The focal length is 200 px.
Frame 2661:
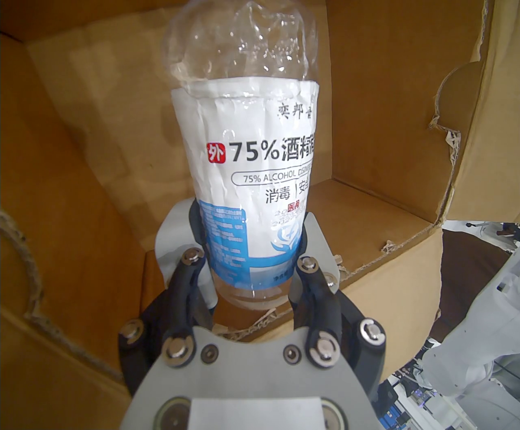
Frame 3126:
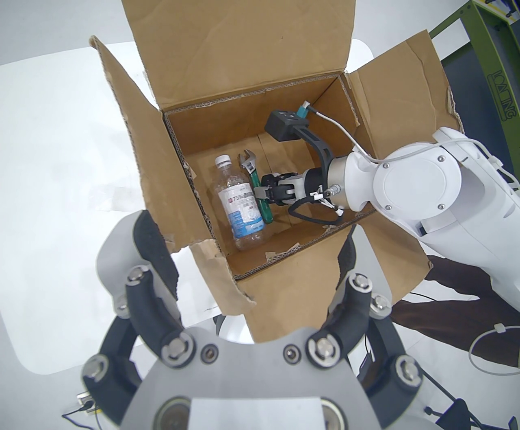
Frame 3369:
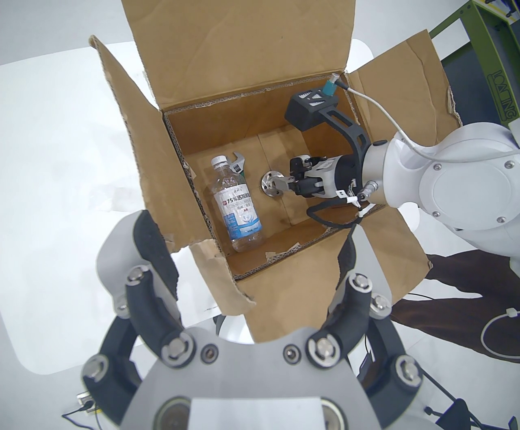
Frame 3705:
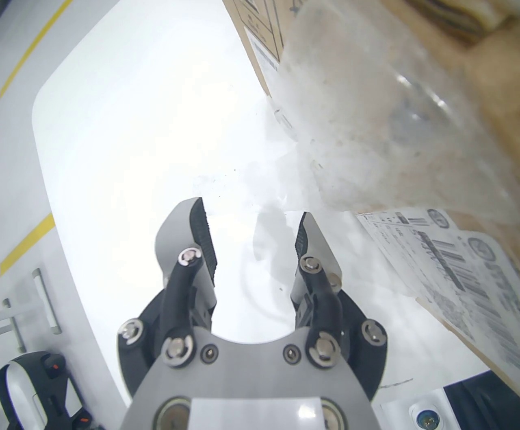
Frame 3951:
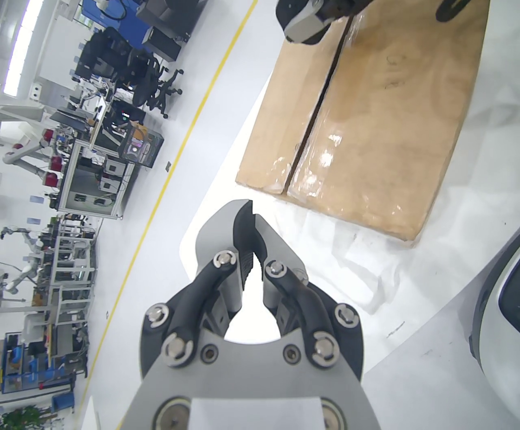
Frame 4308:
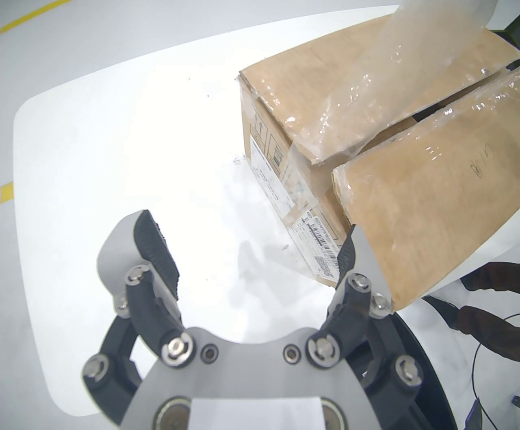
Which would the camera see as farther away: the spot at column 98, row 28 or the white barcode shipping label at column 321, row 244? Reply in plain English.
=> The farther one is the spot at column 98, row 28.
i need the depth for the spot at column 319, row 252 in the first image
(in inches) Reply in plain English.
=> Around 4.0 inches.
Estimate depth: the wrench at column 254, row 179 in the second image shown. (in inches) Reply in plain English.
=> I'd estimate 15.7 inches.
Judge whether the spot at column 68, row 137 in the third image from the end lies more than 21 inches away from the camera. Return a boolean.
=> false
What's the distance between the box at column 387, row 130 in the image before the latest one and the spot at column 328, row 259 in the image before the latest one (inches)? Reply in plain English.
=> Close to 9.5 inches.
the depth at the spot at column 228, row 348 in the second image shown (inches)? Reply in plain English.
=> 2.3 inches from the camera.
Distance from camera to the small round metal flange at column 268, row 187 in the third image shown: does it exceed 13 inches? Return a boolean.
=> true
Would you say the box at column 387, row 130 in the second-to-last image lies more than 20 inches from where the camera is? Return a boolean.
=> false
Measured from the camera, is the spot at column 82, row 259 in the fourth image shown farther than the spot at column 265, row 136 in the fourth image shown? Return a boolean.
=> true
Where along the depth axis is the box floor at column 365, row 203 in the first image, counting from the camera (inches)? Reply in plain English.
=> Maybe 9.1 inches.
